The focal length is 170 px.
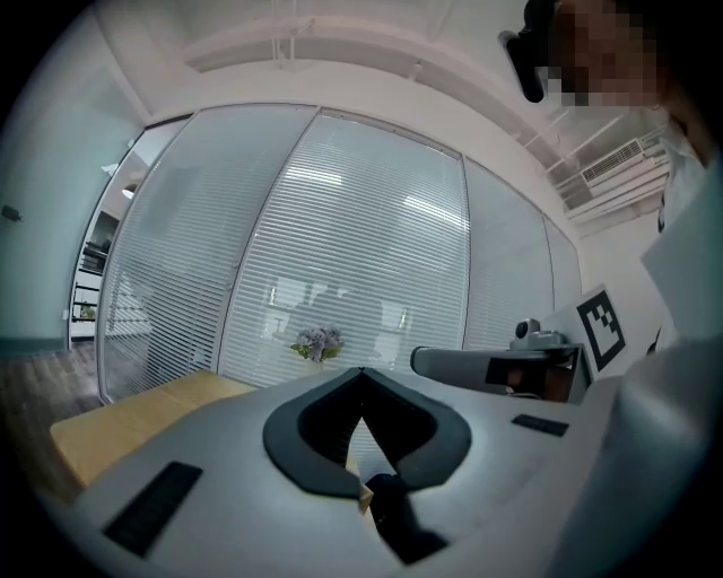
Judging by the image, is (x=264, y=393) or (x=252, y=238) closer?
(x=264, y=393)

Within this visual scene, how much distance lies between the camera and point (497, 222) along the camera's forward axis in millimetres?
927

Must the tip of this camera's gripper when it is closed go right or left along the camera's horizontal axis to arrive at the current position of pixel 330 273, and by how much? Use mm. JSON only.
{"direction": "left", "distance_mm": 137}

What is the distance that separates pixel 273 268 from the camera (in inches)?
25.58

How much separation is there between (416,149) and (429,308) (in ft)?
3.341

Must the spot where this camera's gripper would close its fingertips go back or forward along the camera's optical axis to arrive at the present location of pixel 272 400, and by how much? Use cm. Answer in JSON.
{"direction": "back", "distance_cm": 4.6}

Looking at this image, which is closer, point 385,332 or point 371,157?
point 385,332

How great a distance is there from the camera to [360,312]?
2.247 feet

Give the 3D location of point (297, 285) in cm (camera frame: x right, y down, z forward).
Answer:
(-25.8, -0.6, 65.9)

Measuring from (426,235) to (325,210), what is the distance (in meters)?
0.499

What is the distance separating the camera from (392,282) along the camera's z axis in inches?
28.66

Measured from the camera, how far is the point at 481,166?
1006 millimetres

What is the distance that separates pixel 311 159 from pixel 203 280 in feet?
2.579

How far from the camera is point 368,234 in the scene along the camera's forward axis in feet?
2.448

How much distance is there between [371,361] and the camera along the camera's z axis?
0.660 m

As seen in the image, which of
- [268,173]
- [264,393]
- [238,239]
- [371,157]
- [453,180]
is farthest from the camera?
[453,180]

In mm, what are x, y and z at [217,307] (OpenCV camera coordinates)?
(-591, 87, 572)

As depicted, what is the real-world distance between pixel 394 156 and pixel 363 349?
1.072 metres

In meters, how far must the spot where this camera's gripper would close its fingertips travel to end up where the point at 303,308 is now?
0.591

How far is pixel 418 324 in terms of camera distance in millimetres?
720

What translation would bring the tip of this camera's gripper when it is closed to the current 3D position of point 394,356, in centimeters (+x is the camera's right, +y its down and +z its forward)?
(13.1, 24.1, 57.0)

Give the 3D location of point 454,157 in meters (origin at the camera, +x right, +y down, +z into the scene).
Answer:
(0.676, -0.944, 0.974)

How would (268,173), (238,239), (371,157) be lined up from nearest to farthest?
(238,239)
(268,173)
(371,157)

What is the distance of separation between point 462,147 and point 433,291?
4.039 ft

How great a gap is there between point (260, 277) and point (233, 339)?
0.280m

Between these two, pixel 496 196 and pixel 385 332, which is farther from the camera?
pixel 496 196

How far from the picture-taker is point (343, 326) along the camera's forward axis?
0.665m
